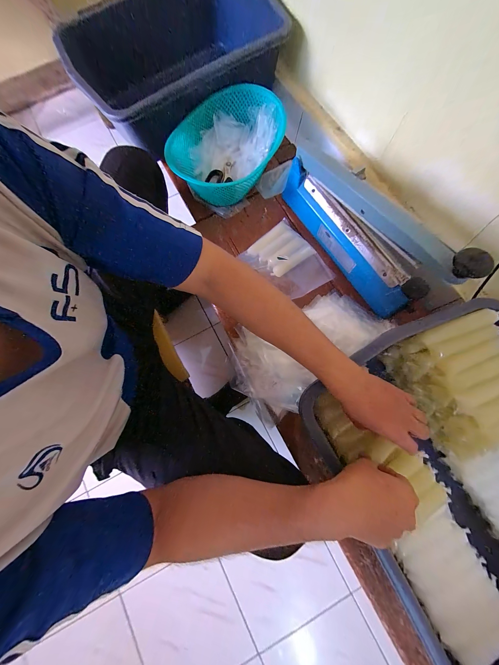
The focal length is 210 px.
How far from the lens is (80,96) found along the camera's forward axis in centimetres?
105.5

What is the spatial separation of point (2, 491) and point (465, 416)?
1.783 ft

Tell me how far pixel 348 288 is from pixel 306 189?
0.242 metres

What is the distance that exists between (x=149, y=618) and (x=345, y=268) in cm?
111.2

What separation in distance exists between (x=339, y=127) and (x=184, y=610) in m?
1.390

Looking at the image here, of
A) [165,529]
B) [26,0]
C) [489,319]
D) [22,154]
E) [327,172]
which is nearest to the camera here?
[22,154]

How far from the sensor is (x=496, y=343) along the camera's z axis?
329 mm

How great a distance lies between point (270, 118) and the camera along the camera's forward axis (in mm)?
520

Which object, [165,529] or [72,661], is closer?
[165,529]

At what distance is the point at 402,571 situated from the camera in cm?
32.6

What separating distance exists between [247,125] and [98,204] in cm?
56.3

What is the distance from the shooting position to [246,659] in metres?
0.593

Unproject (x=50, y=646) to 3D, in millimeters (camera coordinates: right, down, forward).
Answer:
(-557, 881, 602)

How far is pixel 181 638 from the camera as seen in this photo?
0.610 meters

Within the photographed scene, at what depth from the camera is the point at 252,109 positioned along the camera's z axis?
21.03 inches

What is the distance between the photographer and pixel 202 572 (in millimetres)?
649

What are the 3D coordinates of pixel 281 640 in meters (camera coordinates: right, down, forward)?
(0.091, 0.870, 0.606)

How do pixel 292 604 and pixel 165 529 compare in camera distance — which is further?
pixel 292 604

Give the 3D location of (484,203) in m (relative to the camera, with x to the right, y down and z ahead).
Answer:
(0.413, -0.227, 0.377)

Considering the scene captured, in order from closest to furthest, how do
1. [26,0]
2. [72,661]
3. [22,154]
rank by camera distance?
[22,154]
[72,661]
[26,0]

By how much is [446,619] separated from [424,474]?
0.669 feet

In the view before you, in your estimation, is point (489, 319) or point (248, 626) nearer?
point (489, 319)

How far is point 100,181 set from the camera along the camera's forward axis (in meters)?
0.203
